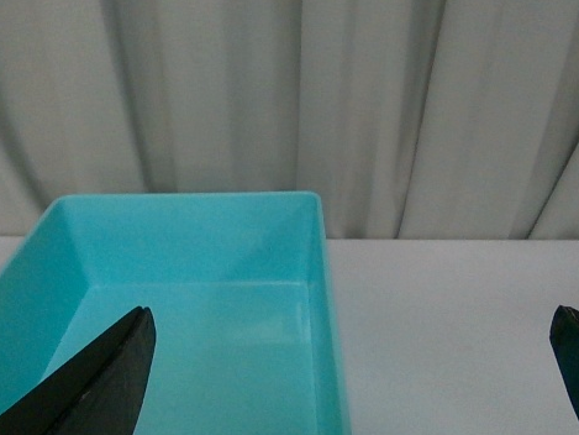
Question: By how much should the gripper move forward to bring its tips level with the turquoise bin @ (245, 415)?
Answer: Roughly 0.164 m ahead of the tips.

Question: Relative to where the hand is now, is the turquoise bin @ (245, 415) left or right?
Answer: It's left for the turquoise bin @ (245, 415).

